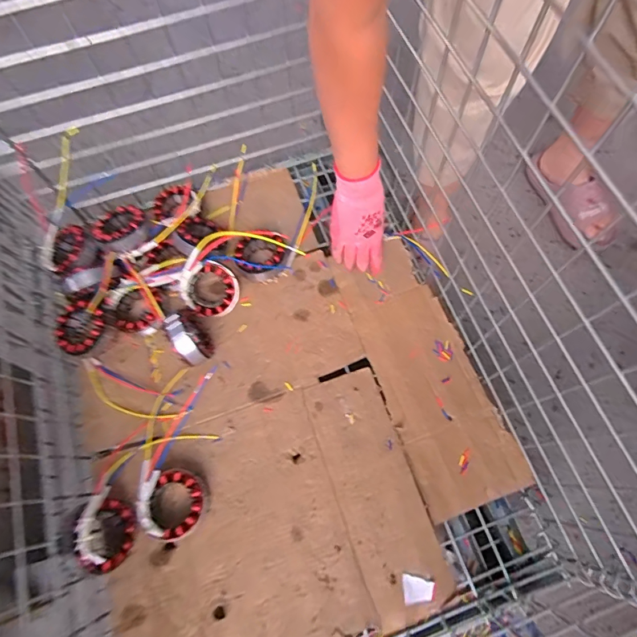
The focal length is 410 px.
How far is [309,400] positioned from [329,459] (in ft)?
0.294

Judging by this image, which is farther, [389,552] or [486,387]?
[486,387]

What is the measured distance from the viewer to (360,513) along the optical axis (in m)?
0.575

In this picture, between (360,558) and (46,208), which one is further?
(46,208)

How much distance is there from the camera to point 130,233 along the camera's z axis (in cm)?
63.4

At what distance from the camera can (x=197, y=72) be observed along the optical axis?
567 millimetres

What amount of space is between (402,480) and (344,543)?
0.116 meters

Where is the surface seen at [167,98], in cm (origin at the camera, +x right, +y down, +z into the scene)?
(-21.3, -31.1, 58.2)

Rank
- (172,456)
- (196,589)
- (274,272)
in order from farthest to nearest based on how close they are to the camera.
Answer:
(274,272) > (172,456) > (196,589)

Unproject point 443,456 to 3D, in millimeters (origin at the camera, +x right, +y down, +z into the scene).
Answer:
(179, 197, 592)

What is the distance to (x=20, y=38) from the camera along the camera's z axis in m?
0.461

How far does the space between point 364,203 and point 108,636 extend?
0.651m

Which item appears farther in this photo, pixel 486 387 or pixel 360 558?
pixel 486 387

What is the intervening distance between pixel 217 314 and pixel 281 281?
12.2 centimetres

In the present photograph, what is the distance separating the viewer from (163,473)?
1.860ft

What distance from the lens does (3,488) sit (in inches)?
18.55

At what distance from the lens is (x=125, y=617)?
1.699 feet

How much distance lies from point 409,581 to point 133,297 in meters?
0.584

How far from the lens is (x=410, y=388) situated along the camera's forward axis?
63.0 centimetres

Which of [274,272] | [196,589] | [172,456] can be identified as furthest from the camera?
[274,272]

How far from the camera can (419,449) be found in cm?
59.7

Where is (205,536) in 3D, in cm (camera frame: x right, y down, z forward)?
(-15.5, 29.9, 56.6)

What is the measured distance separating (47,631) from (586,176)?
1.123 m
